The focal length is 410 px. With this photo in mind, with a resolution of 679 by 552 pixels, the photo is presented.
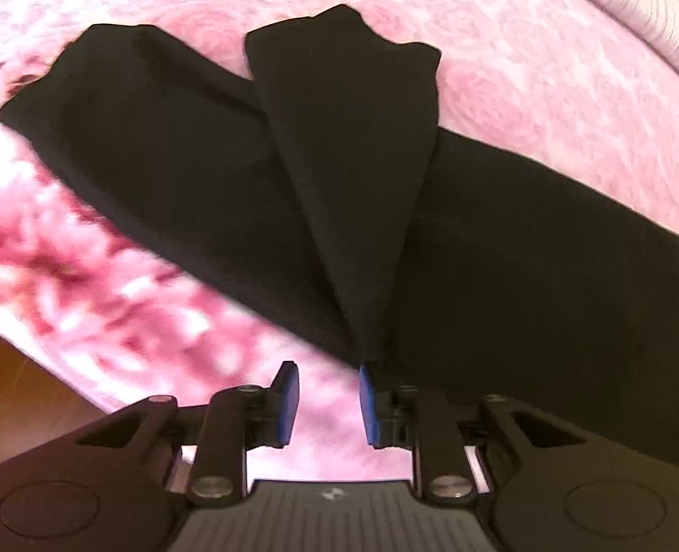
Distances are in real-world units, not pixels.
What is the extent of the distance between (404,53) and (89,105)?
0.782 ft

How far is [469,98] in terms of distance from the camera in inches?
12.24

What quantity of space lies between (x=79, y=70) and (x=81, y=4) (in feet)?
0.439

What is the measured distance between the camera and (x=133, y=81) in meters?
0.221

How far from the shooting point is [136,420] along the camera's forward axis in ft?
0.262

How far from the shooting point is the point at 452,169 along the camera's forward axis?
239mm

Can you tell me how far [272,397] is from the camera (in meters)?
0.106

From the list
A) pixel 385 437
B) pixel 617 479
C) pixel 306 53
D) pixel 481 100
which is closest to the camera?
pixel 617 479

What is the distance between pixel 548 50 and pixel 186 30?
1.319 feet

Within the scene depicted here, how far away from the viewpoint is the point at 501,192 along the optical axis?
237mm

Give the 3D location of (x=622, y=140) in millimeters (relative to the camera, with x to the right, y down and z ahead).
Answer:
(327, -158, 365)

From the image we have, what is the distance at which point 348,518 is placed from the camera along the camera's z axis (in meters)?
0.053

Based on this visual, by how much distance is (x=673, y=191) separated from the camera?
0.370 m

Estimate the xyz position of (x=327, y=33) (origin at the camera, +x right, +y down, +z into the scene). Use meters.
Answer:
(-0.009, -0.186, 0.273)

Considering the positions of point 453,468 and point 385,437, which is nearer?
point 453,468

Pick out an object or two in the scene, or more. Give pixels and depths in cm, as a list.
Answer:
- pink rose-patterned blanket [558, 89]: 35.9 cm

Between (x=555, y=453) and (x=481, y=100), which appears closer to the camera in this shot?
(x=555, y=453)

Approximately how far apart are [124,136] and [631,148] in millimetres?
501
